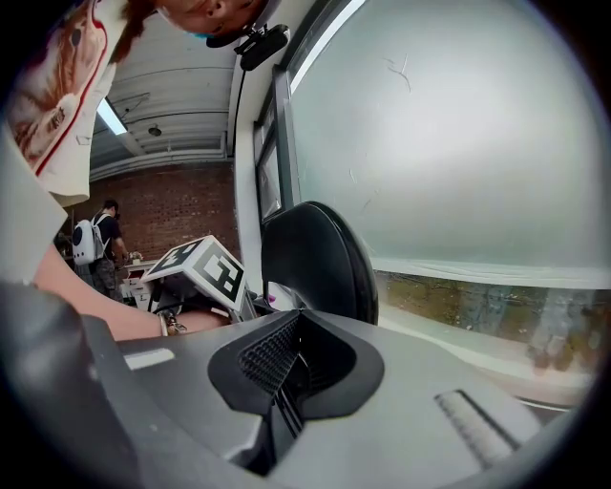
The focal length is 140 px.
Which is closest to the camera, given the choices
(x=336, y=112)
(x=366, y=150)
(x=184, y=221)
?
(x=366, y=150)

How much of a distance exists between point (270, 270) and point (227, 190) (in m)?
2.63

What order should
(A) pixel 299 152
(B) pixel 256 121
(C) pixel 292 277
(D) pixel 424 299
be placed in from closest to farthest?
(C) pixel 292 277 < (D) pixel 424 299 < (A) pixel 299 152 < (B) pixel 256 121

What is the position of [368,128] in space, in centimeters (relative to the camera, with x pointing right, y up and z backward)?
(22.4, 39.6, -41.3)

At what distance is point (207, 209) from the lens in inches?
90.05

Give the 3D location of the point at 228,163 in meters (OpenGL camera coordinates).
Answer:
(-1.469, 1.471, -2.410)

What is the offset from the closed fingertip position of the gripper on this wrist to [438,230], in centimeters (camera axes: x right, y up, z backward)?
(35.2, 7.7, -18.7)

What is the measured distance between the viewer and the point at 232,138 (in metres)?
1.98

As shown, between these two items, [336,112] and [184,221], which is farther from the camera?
[184,221]

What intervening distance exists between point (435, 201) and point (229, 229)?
279.0 centimetres

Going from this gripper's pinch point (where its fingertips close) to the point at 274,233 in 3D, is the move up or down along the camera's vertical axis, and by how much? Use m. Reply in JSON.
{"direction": "up", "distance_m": 0.068}

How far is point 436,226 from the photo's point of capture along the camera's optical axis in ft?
0.97

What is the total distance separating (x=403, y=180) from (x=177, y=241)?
303.9 centimetres

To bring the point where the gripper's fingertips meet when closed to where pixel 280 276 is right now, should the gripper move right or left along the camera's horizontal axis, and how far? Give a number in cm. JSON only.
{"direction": "left", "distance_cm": 5.6}

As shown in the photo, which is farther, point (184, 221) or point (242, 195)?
point (184, 221)

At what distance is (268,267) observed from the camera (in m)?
0.43

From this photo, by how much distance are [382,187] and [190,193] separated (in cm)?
293.2

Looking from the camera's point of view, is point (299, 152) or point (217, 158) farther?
point (217, 158)

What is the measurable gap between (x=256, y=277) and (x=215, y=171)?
7.028ft

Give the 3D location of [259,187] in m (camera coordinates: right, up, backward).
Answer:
(-0.558, 0.640, -1.665)

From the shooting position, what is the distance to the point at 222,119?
5.436 ft

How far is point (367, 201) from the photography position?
49.1 centimetres

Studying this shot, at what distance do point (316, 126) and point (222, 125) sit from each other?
85.13 inches

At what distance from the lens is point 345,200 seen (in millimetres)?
587

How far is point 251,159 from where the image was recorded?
164.4 cm

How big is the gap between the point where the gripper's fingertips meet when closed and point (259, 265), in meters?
1.73

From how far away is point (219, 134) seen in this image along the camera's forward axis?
1.95 m
